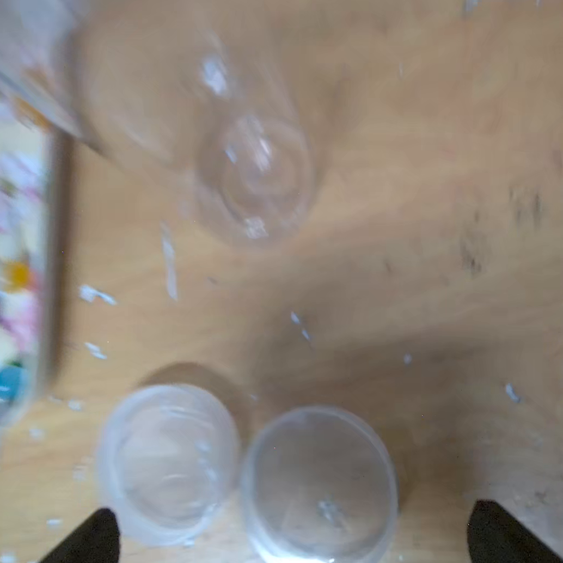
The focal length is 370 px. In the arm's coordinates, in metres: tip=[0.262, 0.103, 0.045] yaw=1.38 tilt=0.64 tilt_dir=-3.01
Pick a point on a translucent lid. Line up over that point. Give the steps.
Translucent lid: pixel (319, 487)
Where the gripper would land: (315, 481)
Gap right in the image ≈ 0.002 m
Gap up in the image ≈ -0.002 m
Image right, in the arm's axes = (cos(yaw), sin(yaw)) = (cos(1.38), sin(1.38)) = (0.190, 0.982)
Image up, in the arm's axes = (-sin(yaw), cos(yaw)) = (-0.982, 0.190)
Move = gap right * image right + gap up * image up = 0.002 * (0.190, 0.982) + (-0.002) * (-0.982, 0.190) = (0.002, 0.002) m
Goal = tip + move = (0.262, 0.103) + (0.002, 0.002) = (0.264, 0.105) m
Distance to move = sqrt(0.002^2 + 0.002^2) = 0.003 m
Lined up before moving (within 0.02 m)? 0.003 < 0.02, so yes
